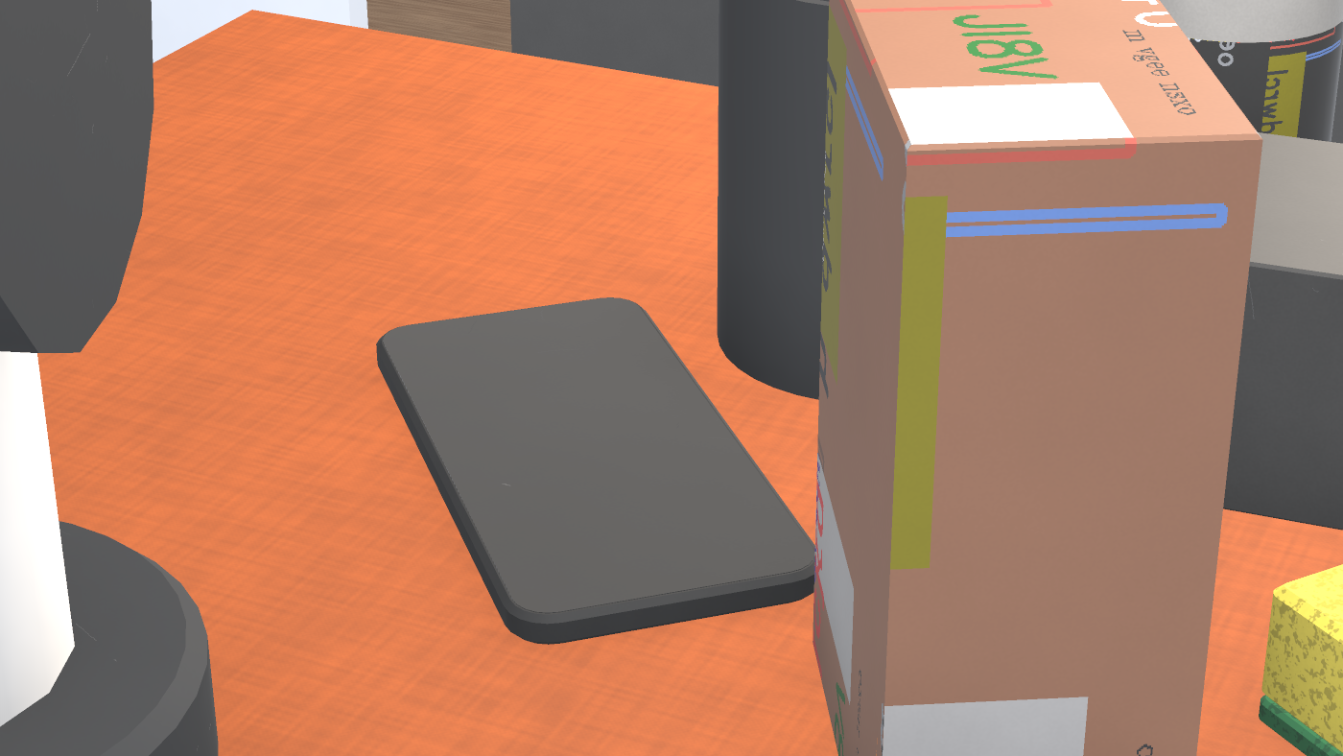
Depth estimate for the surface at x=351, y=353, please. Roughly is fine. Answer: About 72 centimetres from the camera.
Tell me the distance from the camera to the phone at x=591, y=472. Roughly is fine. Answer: Maybe 65 centimetres.
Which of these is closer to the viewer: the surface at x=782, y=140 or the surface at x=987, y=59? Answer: The surface at x=987, y=59 is nearer.
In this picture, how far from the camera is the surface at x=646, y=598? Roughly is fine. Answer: 59 centimetres, roughly.
